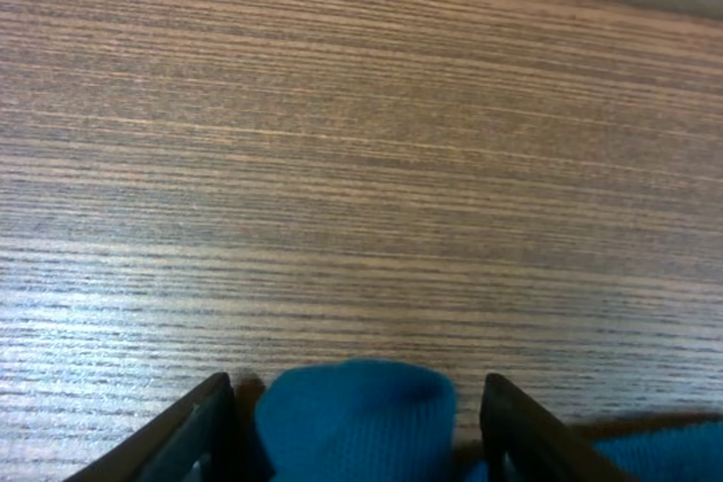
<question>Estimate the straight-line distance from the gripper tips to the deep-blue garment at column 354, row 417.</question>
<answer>9 mm</answer>
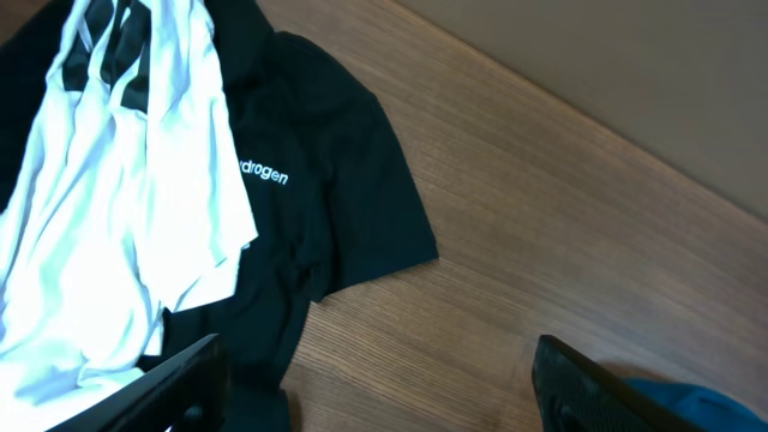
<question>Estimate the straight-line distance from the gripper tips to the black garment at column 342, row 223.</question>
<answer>269 mm</answer>
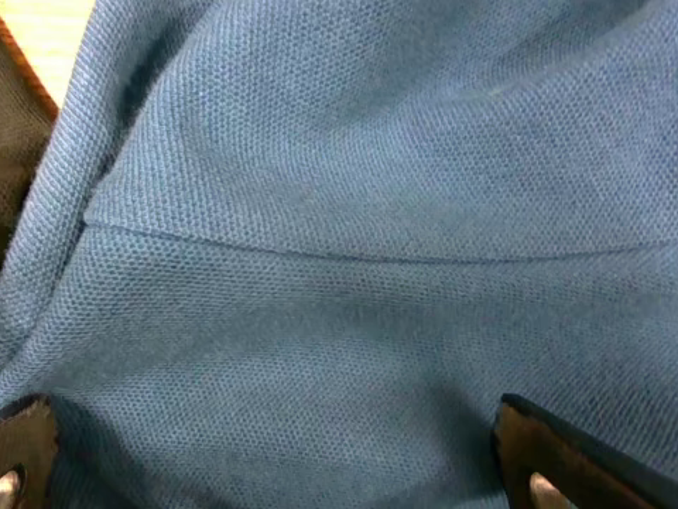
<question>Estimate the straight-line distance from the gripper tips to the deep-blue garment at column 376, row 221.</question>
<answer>48 mm</answer>
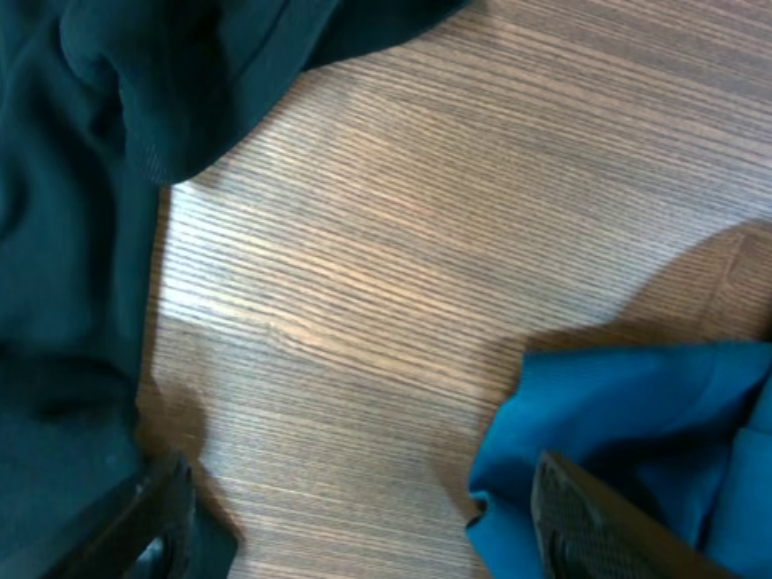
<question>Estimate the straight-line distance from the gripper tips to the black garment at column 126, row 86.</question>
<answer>119 mm</answer>
